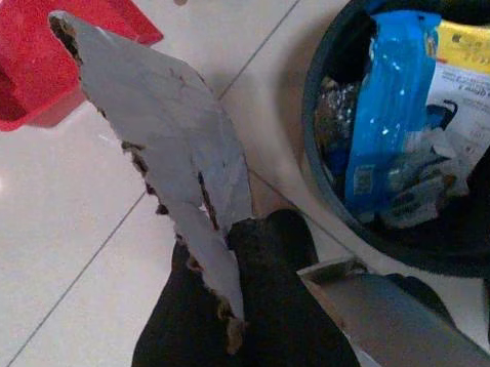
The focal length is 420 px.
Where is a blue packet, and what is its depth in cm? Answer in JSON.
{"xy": [391, 108], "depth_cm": 41.8}
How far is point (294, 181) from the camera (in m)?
0.52
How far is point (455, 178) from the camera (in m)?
0.47
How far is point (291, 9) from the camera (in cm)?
55.2
